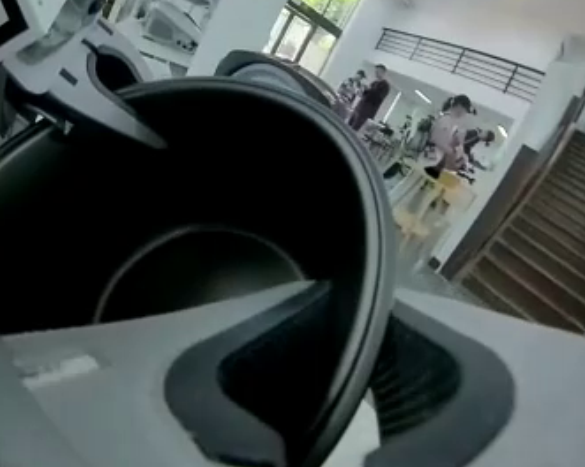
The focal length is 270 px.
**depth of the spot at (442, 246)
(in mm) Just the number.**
2119

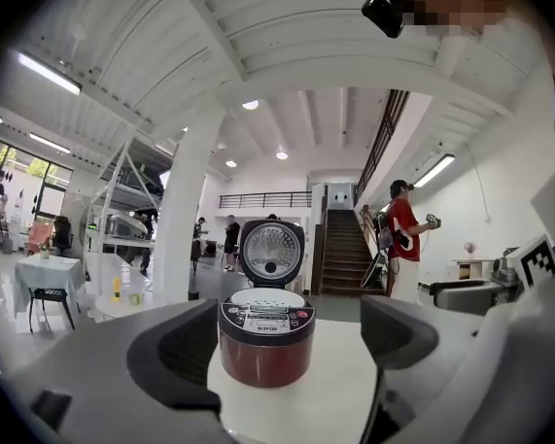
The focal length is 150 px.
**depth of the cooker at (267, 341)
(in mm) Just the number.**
212

